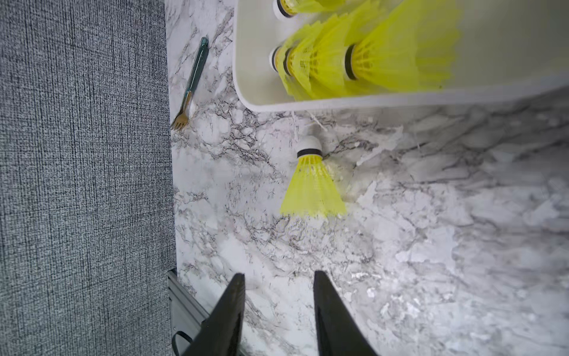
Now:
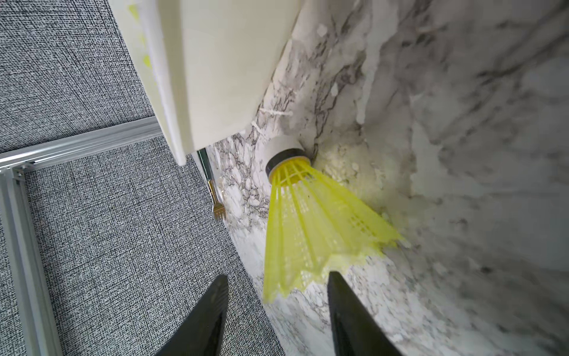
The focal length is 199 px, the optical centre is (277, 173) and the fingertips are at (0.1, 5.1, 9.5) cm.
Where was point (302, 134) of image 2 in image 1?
[324, 144]
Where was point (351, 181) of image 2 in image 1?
[334, 181]
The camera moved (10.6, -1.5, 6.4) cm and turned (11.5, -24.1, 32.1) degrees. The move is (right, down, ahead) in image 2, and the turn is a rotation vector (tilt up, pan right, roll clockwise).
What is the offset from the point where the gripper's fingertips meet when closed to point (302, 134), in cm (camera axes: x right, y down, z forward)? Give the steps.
Match in image 1: (324, 144)
Lens distortion: small
Corrected for the turn = (324, 144) rotated by (-11.5, 24.1, -32.1) degrees = (404, 131)
Disparity in x = 404 - 302 = 102 px
Pixels from centre = 404 - 277 = 127 px
Depth = (focal length * move right - pixels from centre * move ahead) / disparity = (199 * 10.6 - 127 * 6.4) / 102 = (2109.4 - 812.8) / 102 = 1296.6 / 102 = 12.7 cm
Right of the camera ~ 1.6 cm
Down from the camera ~ -2.3 cm
From the fingertips = (right, down, depth) - fingertips = (1.6, -2.3, 12.7) - (0.1, 5.1, 9.5) = (1.5, -7.4, 3.2) cm
Would closing now pinch that exact spot? no
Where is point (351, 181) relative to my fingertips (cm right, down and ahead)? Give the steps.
Match in image 1: (334, 181)
Lens distortion: small
Corrected for the turn = (334, 181) rotated by (-11.5, 24.1, -32.1) degrees = (447, 159)
Disparity in x = 447 - 351 = 96 px
Pixels from centre = 447 - 277 = 170 px
Depth = (focal length * move right - pixels from centre * move ahead) / disparity = (199 * 10.6 - 170 * 6.4) / 96 = (2109.4 - 1088) / 96 = 1021.4 / 96 = 10.6 cm
Right of the camera = (x - centre x) * depth / focal length = (351 - 277) * 10.6 / 199 = 3.9 cm
Down from the camera = (y - centre y) * depth / focal length = (181 - 173) * 10.6 / 199 = 0.4 cm
From the fingertips = (right, down, depth) - fingertips = (3.9, 0.4, 10.6) - (0.1, 5.1, 9.5) = (3.8, -4.7, 1.1) cm
Would closing now pinch that exact spot? no
